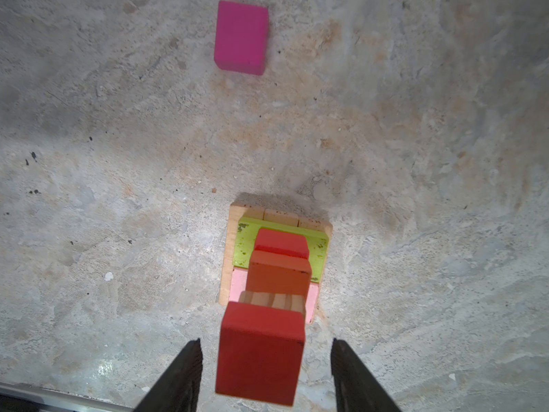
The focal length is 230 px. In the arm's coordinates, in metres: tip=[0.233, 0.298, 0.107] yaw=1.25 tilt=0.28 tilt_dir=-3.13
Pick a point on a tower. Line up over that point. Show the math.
Tower: pixel (277, 275)
Where the gripper would land: (262, 354)
Offset right in the image ≈ 0.006 m
Offset up in the image ≈ 0.024 m
Image right, in the arm's axes = (cos(yaw), sin(yaw)) = (cos(1.25), sin(1.25)) = (0.315, 0.949)
Image up, in the arm's axes = (-sin(yaw), cos(yaw)) = (-0.949, 0.315)
Move = offset right × image right + offset up × image up = 0.006 × (0.315, 0.949) + 0.024 × (-0.949, 0.315) = (-0.021, 0.013) m
Target = tip + move = (0.233, 0.298) + (-0.021, 0.013) = (0.212, 0.311) m
Distance to move = √((-0.021)² + 0.013²) = 0.025 m
Already lined up (within 0.02 m)? 0.025 ≥ 0.02, so no
